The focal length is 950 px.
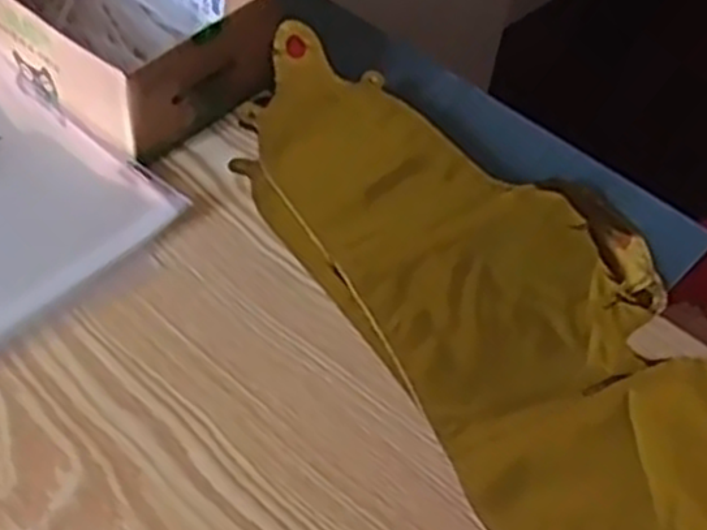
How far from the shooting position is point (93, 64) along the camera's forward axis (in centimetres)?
54.4

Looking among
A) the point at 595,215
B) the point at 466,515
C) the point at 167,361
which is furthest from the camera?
the point at 595,215

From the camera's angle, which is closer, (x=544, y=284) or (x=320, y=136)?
(x=544, y=284)

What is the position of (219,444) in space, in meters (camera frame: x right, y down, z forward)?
(-0.067, 0.090, 0.467)

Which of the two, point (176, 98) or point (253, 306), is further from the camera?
point (176, 98)

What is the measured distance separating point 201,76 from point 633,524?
0.35 m

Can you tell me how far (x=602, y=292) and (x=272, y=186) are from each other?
0.20 meters

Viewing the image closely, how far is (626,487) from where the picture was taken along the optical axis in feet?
1.53

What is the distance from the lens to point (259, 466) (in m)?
0.46

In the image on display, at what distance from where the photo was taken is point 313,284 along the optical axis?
1.772 ft

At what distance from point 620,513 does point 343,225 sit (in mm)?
229

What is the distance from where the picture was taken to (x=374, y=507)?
452 millimetres

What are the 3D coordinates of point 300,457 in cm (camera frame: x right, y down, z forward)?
(-2.7, 9.6, 46.5)

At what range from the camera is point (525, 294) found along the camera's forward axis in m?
0.54

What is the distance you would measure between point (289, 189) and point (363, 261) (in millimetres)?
71

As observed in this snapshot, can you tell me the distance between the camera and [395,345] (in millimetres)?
516

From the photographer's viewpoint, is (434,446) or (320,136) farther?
(320,136)

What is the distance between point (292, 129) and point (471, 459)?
0.25 metres

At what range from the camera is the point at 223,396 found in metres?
0.49

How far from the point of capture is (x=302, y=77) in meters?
0.64

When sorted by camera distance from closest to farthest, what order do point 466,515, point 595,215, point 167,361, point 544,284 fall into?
1. point 466,515
2. point 167,361
3. point 544,284
4. point 595,215

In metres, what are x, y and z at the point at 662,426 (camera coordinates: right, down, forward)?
(0.158, 0.083, 0.490)

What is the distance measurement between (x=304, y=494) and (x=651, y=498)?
0.560ft
